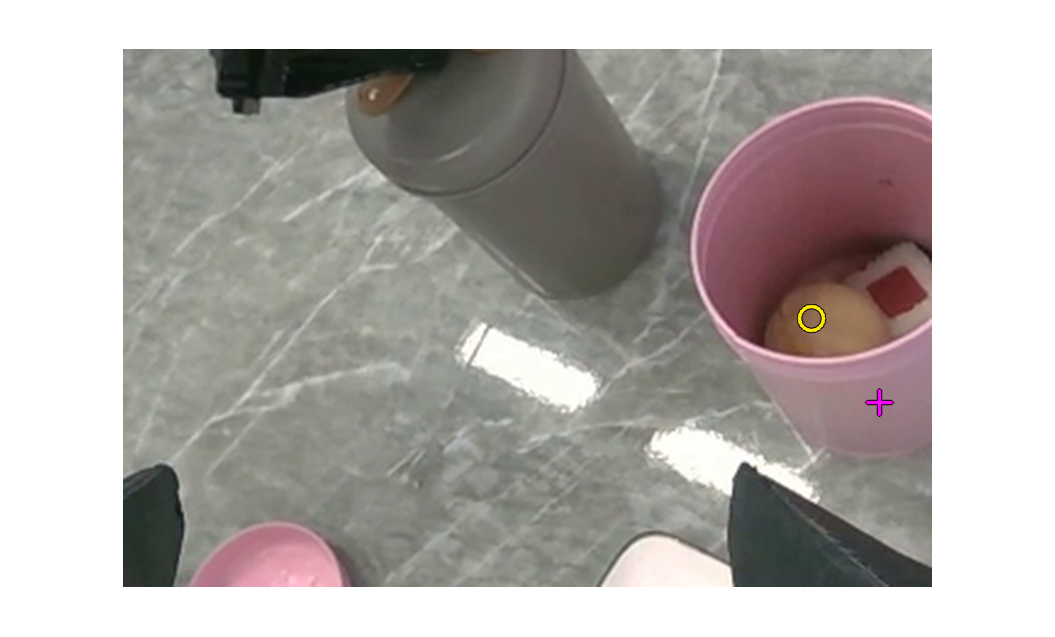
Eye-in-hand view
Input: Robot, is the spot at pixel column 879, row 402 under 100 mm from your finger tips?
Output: No.
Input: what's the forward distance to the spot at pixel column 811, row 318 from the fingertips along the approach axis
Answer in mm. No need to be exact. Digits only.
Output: 224
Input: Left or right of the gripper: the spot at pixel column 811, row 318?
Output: right
